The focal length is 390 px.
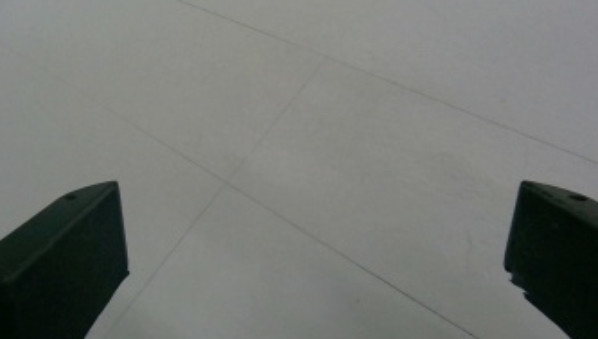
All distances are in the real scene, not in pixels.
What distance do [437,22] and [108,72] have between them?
20.2 cm

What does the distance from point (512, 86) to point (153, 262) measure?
0.20 metres

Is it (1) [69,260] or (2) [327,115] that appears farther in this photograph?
(2) [327,115]

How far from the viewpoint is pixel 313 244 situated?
0.571 ft

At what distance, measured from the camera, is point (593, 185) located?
0.17 metres

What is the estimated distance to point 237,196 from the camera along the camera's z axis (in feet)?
0.62

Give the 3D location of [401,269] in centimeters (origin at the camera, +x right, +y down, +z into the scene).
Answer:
(4.2, 4.2, 16.4)

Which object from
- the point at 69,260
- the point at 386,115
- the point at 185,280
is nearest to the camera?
the point at 69,260

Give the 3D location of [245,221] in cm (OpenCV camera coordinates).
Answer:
(-2.6, 2.5, 18.3)

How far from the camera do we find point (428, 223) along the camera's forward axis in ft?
0.56

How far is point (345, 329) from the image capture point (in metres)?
0.16

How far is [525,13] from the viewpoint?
0.722 feet

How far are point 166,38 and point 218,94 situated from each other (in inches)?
2.56

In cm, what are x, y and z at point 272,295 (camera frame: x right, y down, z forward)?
(-1.2, 5.4, 16.6)

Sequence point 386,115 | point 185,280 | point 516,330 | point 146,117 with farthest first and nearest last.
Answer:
point 146,117 > point 386,115 > point 185,280 > point 516,330

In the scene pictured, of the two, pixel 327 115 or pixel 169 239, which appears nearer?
pixel 169 239

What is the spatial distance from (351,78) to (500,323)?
0.14 meters

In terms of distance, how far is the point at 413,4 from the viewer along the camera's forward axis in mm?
234

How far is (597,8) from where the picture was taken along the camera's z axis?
215 mm

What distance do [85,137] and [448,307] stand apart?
20.7 centimetres

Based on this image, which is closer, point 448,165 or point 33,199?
point 448,165

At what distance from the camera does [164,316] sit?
167mm

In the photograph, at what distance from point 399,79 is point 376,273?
104 millimetres
